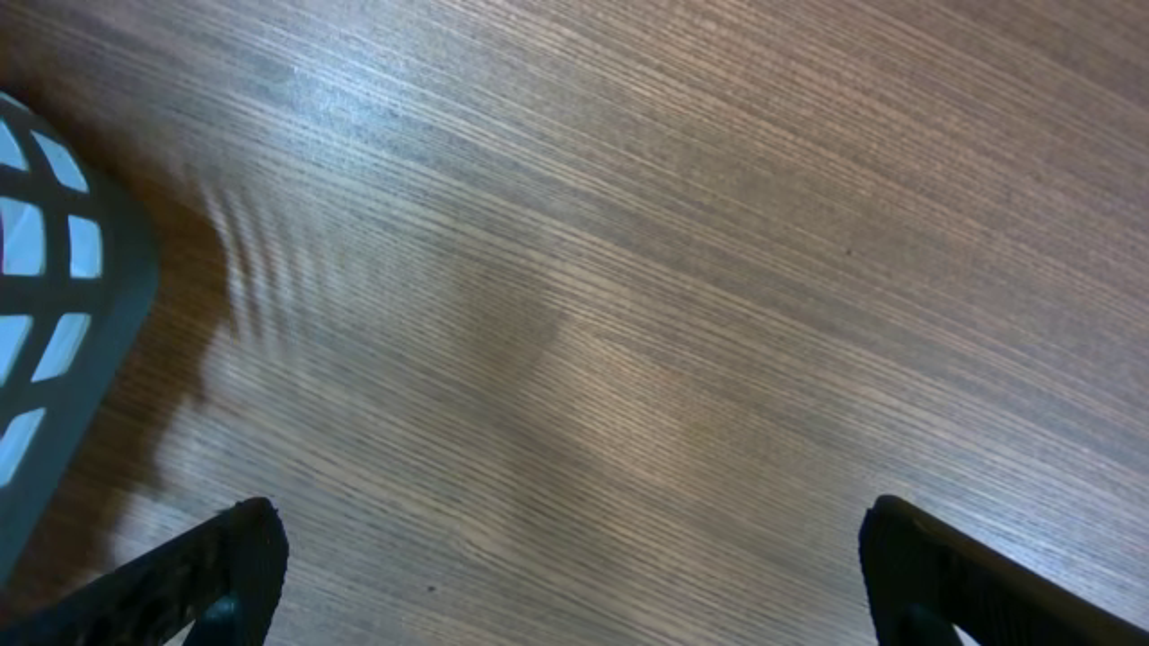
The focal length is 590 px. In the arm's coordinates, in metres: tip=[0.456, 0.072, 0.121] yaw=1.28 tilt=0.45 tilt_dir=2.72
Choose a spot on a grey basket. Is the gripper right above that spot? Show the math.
Grey basket: pixel (78, 244)
Where the gripper would land: (551, 409)
Offset right in the image: about -0.135 m
Offset up in the image: about 0.054 m
Image right, in the arm's axes = (cos(yaw), sin(yaw)) = (cos(1.28), sin(1.28)) = (0.287, 0.958)
Image up, in the arm's axes = (-sin(yaw), cos(yaw)) = (-0.958, 0.287)
Move = offset right * image right + offset up * image up = -0.135 * (0.287, 0.958) + 0.054 * (-0.958, 0.287) = (-0.090, -0.114) m
New position = tip + move = (0.456, 0.072) + (-0.090, -0.114) = (0.366, -0.042) m
Length of the move = sqrt((-0.090)^2 + (-0.114)^2) = 0.145 m
Lined up (within 0.02 m)? 0.145 >= 0.02, so no
